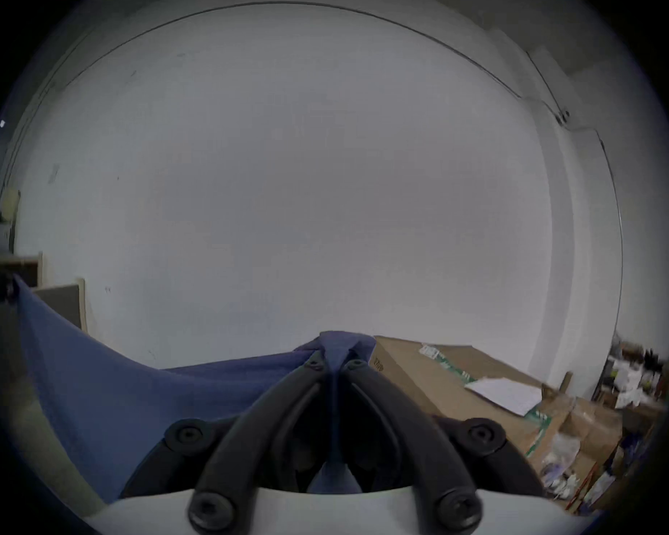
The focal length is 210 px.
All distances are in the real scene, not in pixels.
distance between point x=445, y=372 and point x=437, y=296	13.5 inches
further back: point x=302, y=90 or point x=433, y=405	point x=302, y=90
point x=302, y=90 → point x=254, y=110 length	9.3 inches
